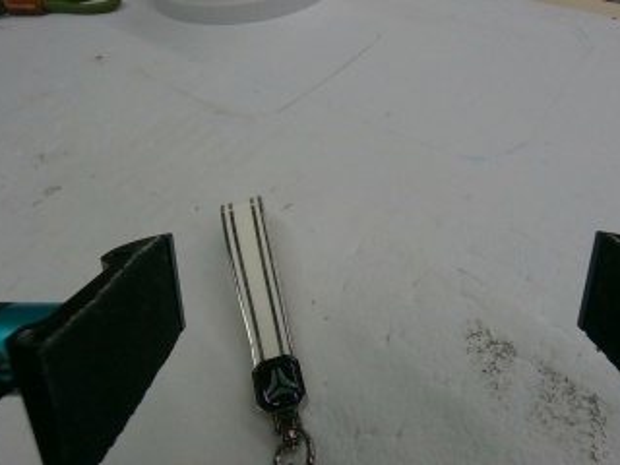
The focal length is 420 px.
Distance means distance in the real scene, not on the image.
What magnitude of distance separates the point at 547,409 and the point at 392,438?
5.1cm

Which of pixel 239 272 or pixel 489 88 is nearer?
pixel 239 272

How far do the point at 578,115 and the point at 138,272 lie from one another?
24.2 centimetres

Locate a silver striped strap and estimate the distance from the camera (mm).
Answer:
[256,285], 164 mm

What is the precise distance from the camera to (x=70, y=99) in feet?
0.931

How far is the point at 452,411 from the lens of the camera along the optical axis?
133 mm

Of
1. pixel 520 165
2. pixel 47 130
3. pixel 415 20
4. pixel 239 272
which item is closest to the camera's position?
pixel 239 272

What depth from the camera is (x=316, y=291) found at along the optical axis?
0.553ft

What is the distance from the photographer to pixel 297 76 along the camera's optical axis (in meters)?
0.276

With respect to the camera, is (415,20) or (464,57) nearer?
(464,57)

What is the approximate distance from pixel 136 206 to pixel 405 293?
0.136 m

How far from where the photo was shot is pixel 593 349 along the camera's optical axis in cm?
14.0

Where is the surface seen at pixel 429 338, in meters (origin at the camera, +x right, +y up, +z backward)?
(0.043, -0.038, -0.150)

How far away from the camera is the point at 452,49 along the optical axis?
11.07 inches

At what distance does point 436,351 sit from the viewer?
0.147 meters

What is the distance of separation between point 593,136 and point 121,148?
0.843ft

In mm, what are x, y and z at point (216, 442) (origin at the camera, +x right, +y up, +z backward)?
(-30, -67, -136)

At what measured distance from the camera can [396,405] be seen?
0.448ft
